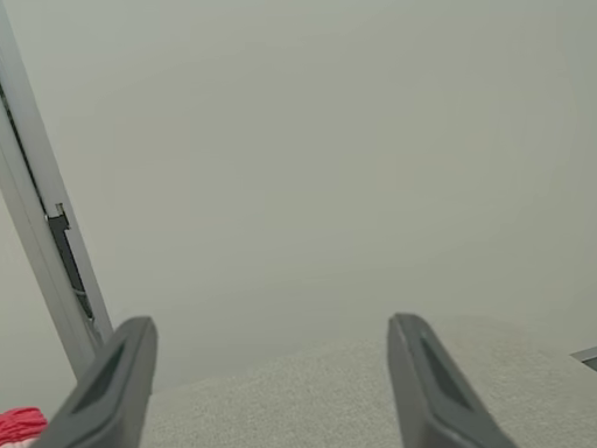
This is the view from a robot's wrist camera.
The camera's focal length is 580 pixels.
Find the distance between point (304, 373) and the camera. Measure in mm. 486mm
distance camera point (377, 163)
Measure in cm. 77.8cm
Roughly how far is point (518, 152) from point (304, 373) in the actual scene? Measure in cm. 50.6cm
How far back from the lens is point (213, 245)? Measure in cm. 75.2cm
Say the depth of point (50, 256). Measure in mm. 699mm
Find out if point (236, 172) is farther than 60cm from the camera yes
